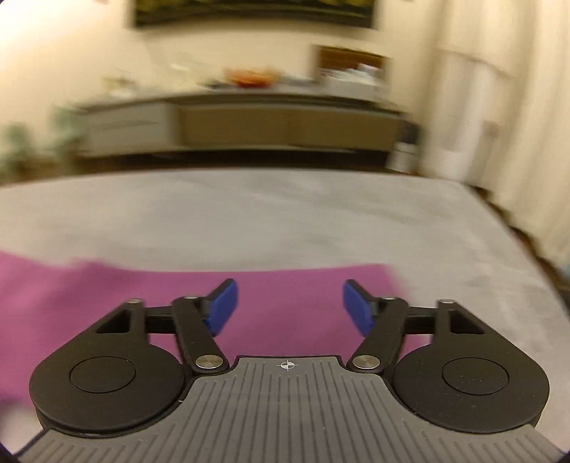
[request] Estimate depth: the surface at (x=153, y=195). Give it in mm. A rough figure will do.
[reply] Depth: 338 millimetres.
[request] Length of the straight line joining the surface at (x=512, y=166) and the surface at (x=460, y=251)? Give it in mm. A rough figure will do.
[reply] About 1522 millimetres.
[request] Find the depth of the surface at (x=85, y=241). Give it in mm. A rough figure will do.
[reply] I'd say 265 millimetres.
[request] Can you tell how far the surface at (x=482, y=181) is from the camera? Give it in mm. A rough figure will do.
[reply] 1463 millimetres.
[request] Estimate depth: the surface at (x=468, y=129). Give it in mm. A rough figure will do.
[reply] It's about 1208 millimetres away.
